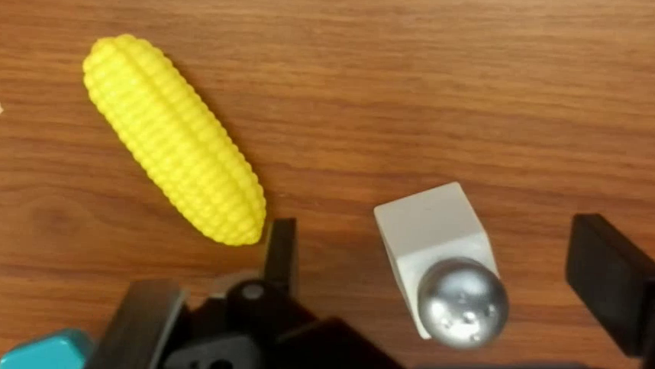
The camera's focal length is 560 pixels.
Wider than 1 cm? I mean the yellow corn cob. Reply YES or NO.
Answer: YES
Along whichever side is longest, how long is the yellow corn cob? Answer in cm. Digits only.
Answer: 9.4
